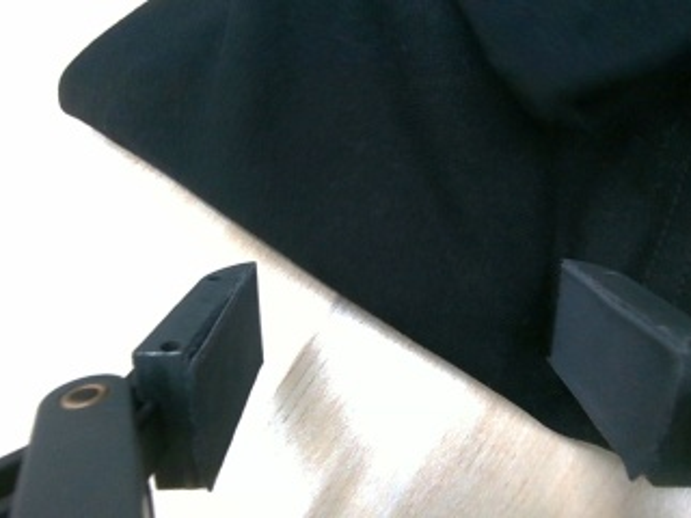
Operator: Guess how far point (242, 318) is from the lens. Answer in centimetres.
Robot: approximately 8.8 cm
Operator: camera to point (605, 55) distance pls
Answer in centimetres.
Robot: approximately 10.5 cm
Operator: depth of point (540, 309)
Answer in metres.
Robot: approximately 0.097 m
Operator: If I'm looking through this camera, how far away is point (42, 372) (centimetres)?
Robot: approximately 13.7 cm
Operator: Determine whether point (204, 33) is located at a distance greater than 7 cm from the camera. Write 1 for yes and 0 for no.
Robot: 1
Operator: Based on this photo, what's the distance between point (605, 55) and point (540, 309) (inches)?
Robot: approximately 2.4 in
